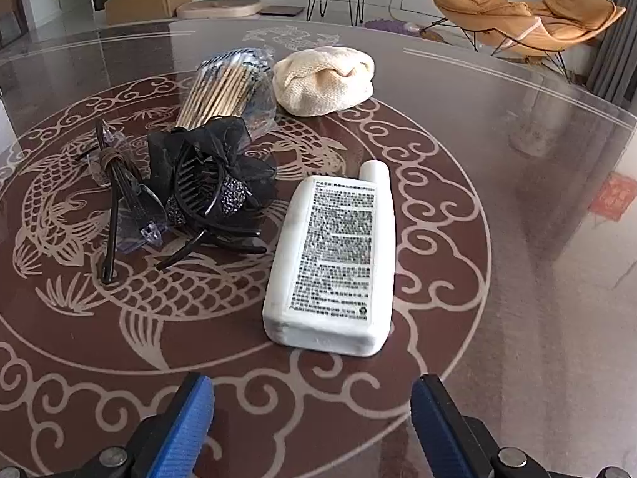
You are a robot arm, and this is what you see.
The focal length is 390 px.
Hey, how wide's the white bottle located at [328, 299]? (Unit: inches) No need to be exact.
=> I'd put it at 2 inches.
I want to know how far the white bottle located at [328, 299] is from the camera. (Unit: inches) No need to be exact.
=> Roughly 6 inches.
